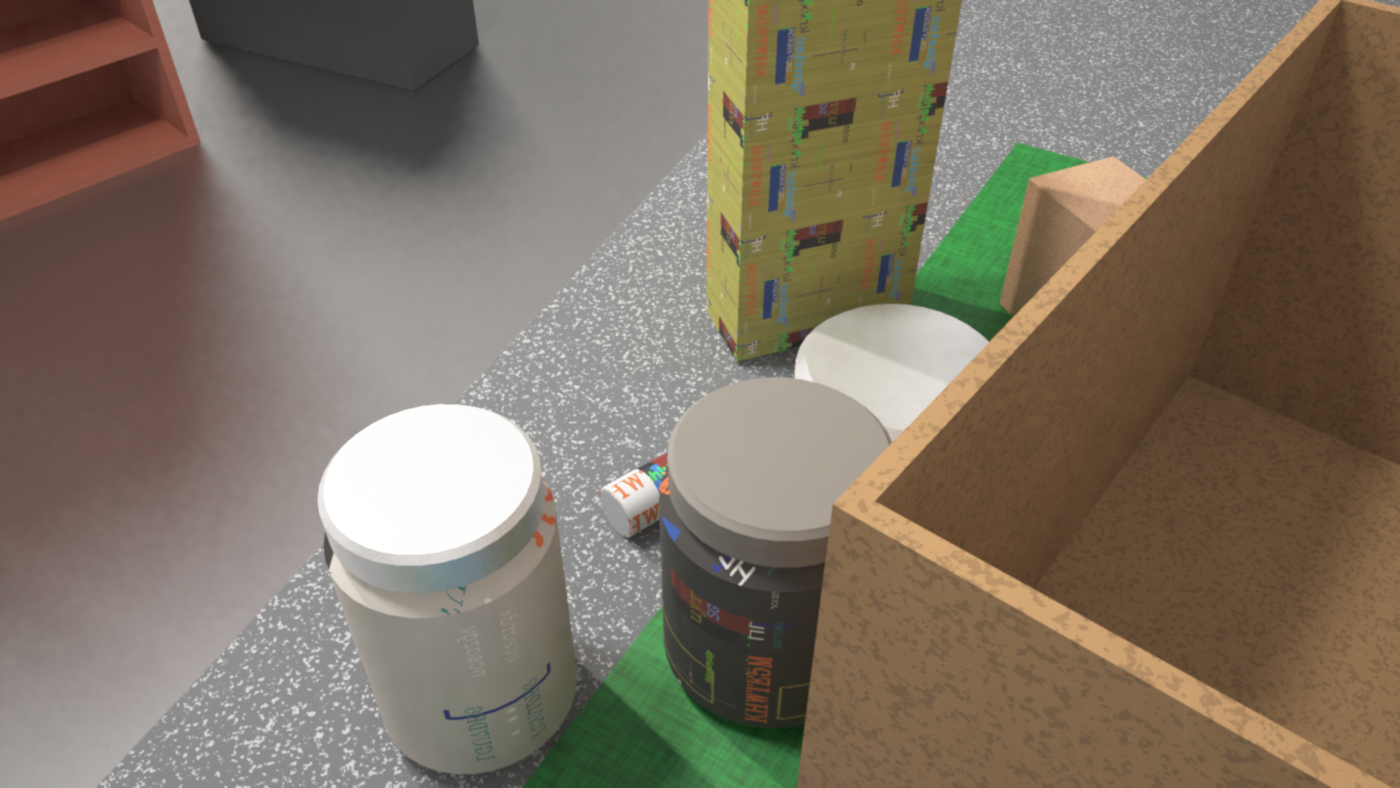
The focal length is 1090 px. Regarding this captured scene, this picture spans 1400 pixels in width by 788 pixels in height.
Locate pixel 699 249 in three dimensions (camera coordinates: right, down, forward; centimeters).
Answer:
(0.0, -7.3, 55.5)

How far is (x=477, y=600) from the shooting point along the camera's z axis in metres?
0.284

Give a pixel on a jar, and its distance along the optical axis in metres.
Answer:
(755, 539), 0.290 metres

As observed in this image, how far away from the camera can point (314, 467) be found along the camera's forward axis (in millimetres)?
1304

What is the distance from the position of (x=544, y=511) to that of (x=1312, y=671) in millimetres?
263

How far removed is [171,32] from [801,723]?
2.304 metres

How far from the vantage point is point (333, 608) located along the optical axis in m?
0.390

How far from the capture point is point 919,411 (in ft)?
1.353

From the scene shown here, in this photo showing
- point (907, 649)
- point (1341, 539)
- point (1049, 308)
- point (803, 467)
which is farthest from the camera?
point (1341, 539)

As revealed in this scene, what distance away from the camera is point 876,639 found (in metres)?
0.211

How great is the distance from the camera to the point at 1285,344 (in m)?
0.441

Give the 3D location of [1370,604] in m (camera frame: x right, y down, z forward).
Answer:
(0.237, 0.074, 0.386)

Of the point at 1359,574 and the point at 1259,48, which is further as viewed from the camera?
the point at 1259,48

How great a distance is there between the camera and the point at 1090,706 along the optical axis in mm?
181

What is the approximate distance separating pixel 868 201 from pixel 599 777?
0.250 m

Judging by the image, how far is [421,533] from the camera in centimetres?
27.6

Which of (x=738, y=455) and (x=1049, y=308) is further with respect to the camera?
(x=738, y=455)

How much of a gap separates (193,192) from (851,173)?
1.595 m
